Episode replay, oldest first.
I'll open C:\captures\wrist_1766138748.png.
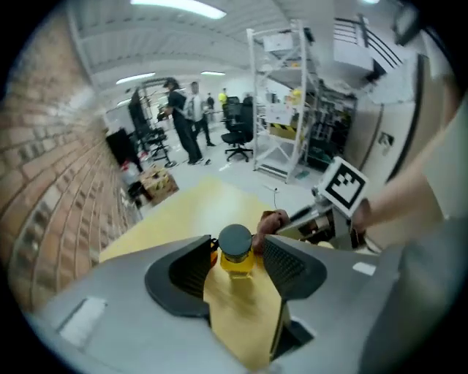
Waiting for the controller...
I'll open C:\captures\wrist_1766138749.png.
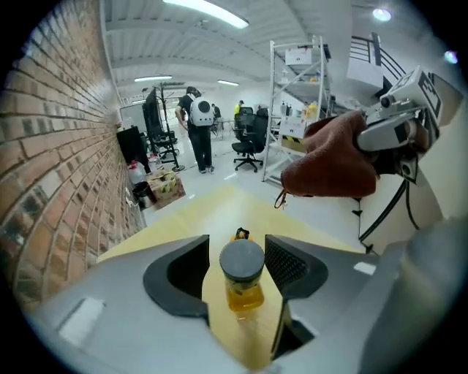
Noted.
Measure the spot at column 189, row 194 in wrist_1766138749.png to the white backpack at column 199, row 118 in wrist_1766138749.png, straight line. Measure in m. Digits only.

1.20

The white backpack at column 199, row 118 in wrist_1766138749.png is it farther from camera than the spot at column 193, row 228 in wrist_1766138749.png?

yes

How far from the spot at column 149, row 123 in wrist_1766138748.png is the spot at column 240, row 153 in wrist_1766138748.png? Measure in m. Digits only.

2.10

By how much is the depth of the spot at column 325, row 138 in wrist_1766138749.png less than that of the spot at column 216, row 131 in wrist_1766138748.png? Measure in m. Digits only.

3.78

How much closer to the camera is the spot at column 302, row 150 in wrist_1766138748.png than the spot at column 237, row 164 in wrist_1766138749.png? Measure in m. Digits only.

0.69

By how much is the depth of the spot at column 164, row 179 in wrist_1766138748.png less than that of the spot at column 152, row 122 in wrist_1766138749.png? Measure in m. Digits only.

0.53

